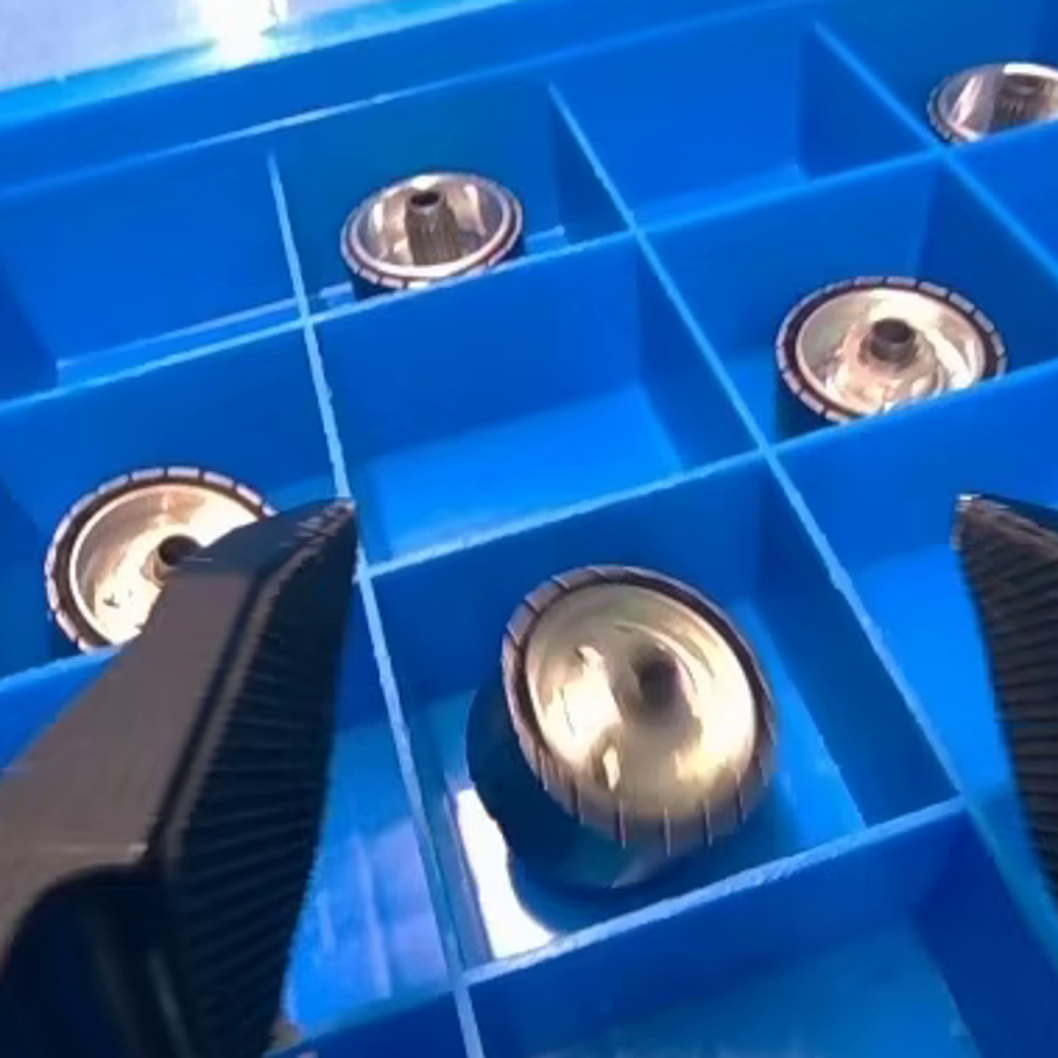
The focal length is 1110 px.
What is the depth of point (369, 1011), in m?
0.110
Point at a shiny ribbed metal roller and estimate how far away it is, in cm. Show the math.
Pixel: (623, 724)
Edges: (545, 583), (681, 855)
Span in pixels = sqrt((681 - 545)**2 + (855 - 583)**2) = 304 px
Actual span ~ 3.7 cm
Distance from the camera = focal length * actual span / span in pixels = 1110 * 3.7 / 304 = 13.5 cm
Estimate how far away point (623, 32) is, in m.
0.205
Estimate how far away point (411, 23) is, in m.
0.194
